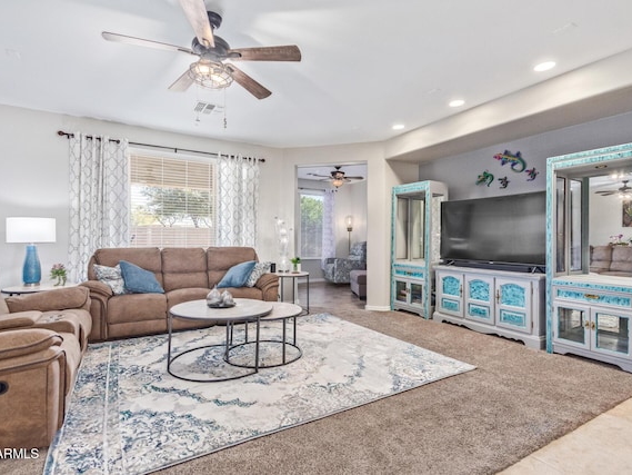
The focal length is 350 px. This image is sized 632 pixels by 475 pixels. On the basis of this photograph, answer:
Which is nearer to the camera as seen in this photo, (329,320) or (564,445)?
(564,445)

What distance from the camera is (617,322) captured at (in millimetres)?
3055

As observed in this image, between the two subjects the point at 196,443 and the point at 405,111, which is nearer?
the point at 196,443

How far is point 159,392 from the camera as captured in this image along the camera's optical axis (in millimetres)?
2566

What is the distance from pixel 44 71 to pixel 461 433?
448 cm

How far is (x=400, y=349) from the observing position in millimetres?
3566

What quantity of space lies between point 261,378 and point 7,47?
3.38m

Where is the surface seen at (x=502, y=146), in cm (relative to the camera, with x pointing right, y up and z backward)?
(252, 123, -473)

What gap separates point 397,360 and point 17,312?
3.37m

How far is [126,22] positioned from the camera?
2500 millimetres

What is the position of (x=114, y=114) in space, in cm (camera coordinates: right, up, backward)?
(-253, 155, -441)

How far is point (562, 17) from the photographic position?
95.1 inches

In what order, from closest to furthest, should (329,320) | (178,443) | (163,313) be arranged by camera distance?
1. (178,443)
2. (163,313)
3. (329,320)

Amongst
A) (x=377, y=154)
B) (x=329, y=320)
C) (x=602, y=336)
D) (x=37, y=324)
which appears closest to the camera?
(x=37, y=324)

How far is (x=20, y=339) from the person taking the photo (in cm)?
183

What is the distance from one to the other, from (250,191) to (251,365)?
130 inches

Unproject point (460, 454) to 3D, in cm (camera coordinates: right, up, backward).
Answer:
(76, -115, -186)

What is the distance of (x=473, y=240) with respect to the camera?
15.5 ft

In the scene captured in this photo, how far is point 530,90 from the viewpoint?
11.5 ft

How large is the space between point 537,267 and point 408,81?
8.29 feet

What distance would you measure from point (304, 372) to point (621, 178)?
3.49m

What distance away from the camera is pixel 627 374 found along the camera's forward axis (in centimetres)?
295

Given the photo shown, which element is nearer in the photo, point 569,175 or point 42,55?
point 42,55
